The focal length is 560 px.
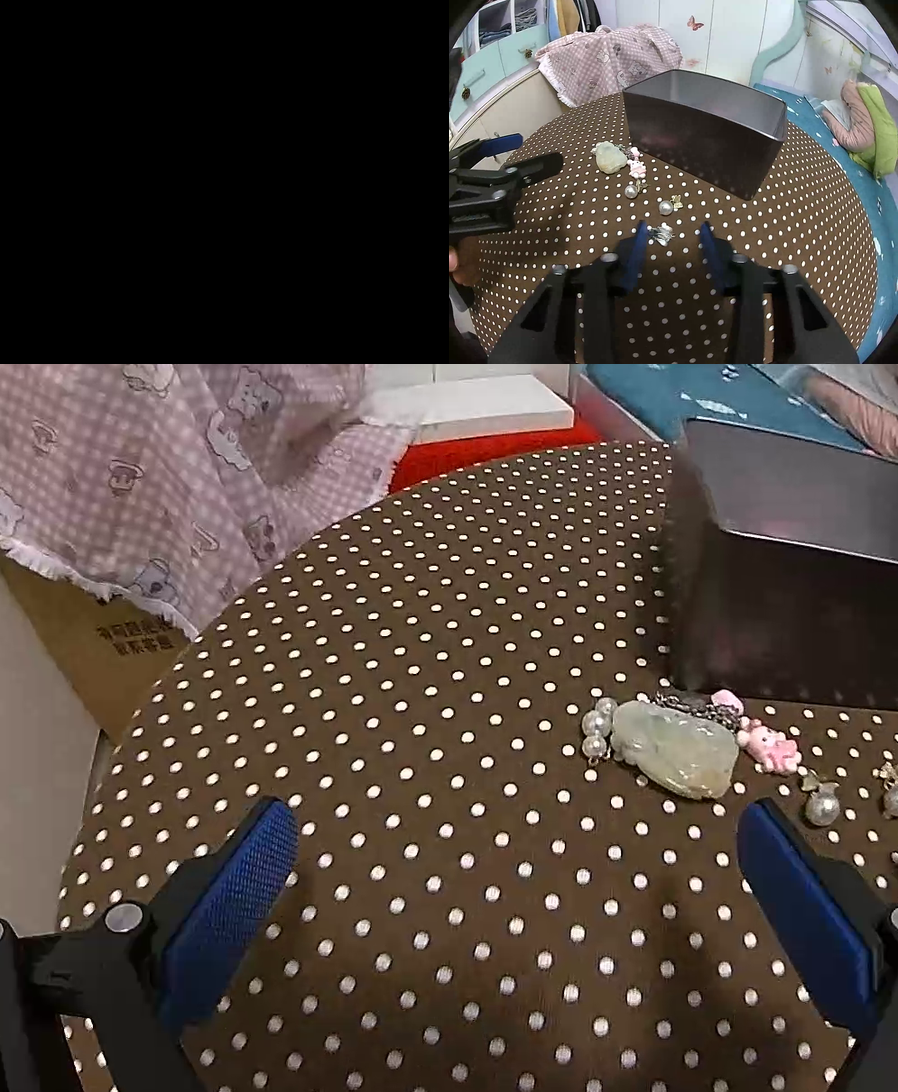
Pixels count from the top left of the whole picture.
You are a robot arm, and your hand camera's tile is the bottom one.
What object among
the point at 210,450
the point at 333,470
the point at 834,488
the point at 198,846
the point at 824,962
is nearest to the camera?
the point at 824,962

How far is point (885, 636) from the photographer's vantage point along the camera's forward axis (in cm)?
14.3

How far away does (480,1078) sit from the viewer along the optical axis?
0.386 ft

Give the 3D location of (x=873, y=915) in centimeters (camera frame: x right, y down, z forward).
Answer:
(6.3, 3.2, 6.3)

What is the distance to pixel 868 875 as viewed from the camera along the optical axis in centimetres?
13.3

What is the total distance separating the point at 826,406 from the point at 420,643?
144.0 centimetres

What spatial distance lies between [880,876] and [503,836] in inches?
4.82

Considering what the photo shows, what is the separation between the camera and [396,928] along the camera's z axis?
0.144m

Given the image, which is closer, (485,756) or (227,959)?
(227,959)

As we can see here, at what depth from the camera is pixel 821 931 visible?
0.070 m

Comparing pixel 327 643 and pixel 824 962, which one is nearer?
pixel 824 962

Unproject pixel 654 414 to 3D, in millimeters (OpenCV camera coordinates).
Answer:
(431, -666, 985)

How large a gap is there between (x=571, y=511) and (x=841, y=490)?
0.136m

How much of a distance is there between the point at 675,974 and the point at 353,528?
9.26 inches

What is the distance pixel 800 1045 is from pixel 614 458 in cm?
31.2

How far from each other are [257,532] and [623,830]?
0.689 meters

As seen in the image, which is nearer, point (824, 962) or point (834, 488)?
point (824, 962)

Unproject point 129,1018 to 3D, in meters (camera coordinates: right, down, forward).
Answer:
(-0.041, 0.038, 0.055)

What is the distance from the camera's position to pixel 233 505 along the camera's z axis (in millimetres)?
644

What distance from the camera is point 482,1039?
12.4 cm

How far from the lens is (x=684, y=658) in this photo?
0.176m

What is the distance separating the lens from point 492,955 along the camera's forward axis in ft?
0.451

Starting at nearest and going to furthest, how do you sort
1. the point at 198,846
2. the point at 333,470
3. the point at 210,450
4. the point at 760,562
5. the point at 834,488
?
the point at 760,562
the point at 198,846
the point at 834,488
the point at 210,450
the point at 333,470
